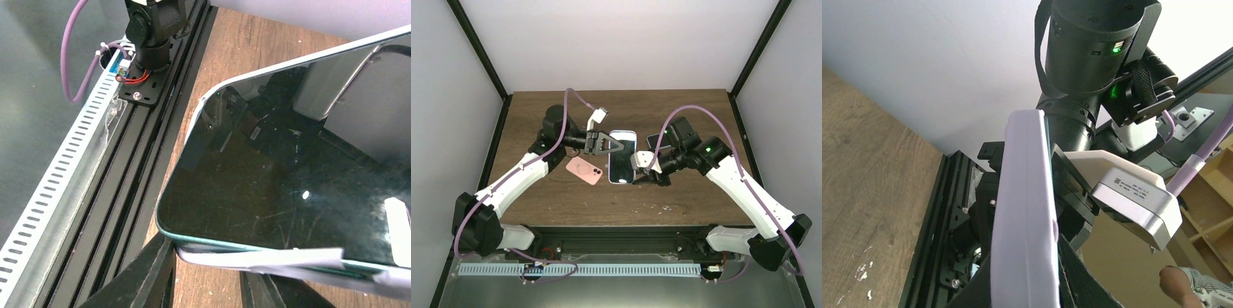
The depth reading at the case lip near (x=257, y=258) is 6.2 cm.
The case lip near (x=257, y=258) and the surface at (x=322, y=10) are 73.9 cm apart.
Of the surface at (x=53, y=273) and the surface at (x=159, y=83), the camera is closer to the surface at (x=53, y=273).
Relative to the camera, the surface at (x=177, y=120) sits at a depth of 44.4 cm.
